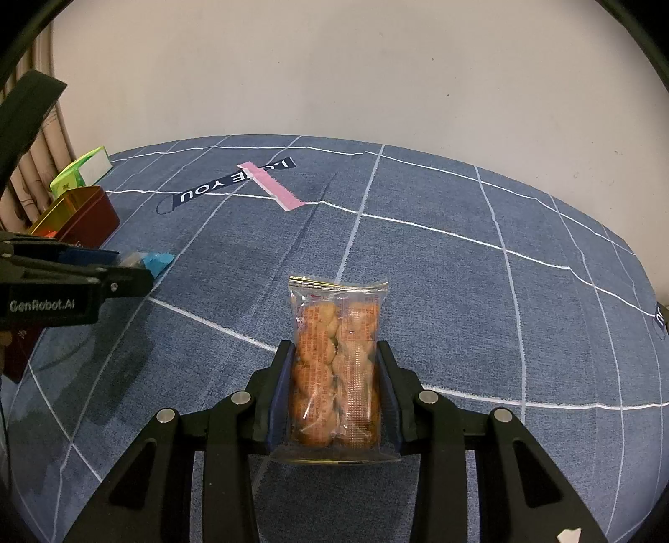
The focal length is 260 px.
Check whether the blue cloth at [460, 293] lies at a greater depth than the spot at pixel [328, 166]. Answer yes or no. no
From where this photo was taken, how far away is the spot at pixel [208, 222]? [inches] 7.7 inches.
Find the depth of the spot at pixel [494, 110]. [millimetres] Depth: 216 millimetres.
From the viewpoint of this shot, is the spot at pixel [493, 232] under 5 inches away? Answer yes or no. no
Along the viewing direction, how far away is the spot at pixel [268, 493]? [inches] About 3.2 inches.
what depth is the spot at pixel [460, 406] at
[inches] I'd estimate 4.2 inches.
